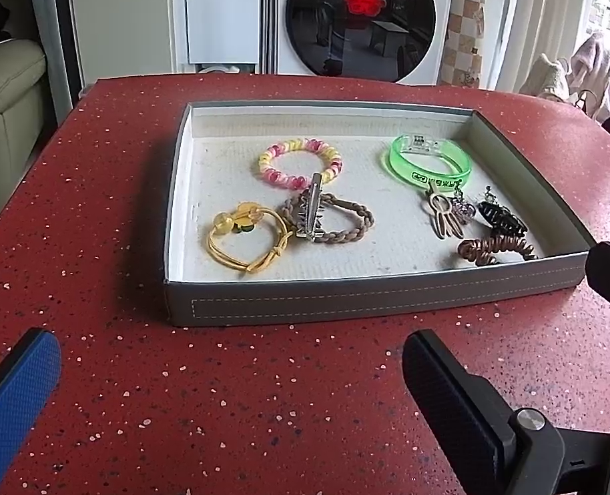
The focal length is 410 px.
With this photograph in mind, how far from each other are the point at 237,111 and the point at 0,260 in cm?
23.4

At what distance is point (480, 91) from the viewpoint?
0.539 meters

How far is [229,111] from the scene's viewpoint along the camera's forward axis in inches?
13.61

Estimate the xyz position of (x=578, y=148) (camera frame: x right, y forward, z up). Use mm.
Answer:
(371, 449, 118)

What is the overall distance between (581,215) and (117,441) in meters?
0.416

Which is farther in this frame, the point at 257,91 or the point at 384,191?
the point at 257,91

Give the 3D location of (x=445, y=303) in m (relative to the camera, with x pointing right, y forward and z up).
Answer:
(0.085, 0.237, -0.034)

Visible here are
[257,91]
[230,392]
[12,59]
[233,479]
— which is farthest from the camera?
[12,59]

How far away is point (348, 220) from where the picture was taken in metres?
0.288

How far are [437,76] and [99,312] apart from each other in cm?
141.4

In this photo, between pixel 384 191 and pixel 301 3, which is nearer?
pixel 384 191

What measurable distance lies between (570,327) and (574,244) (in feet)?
0.220

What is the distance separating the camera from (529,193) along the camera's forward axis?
32.1 cm

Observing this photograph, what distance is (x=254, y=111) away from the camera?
350 millimetres

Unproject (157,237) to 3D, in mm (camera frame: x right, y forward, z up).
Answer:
(-99, 265, 6)

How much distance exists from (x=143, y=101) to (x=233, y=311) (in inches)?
12.77

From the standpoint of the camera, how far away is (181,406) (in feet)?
0.594

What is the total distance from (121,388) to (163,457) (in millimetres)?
43

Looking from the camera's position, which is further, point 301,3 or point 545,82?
point 301,3

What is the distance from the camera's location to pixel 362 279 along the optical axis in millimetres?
205

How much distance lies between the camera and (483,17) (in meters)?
1.224

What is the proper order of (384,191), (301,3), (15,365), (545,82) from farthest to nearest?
(301,3)
(545,82)
(384,191)
(15,365)

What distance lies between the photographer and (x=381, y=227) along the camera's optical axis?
0.941 feet
